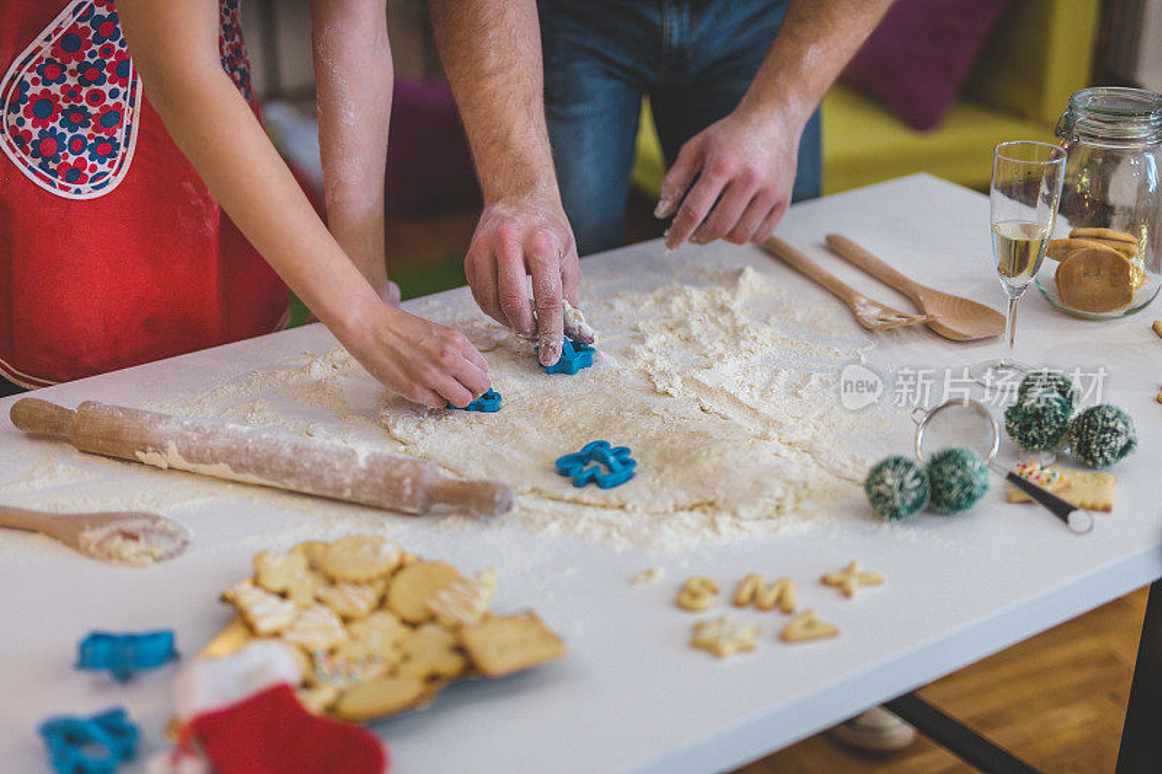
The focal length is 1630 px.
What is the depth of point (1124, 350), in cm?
139.5
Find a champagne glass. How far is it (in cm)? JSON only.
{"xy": [1018, 234], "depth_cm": 131.5}
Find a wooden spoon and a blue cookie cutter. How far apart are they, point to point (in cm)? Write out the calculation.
Wooden spoon: at (925, 298), depth ≈ 147.3 cm
Blue cookie cutter: at (125, 652), depth ≈ 105.0 cm
Offset across the image ≈ 65.5 cm
Depth offset = 147.3 - 105.0 = 42.3 cm
Straight-line distance = √(offset across the image² + depth offset²) = √(65.5² + 42.3²) = 78.0 cm
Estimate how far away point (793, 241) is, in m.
1.645
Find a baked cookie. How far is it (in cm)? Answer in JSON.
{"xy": [510, 644], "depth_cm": 104.2}
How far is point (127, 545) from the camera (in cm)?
116.3
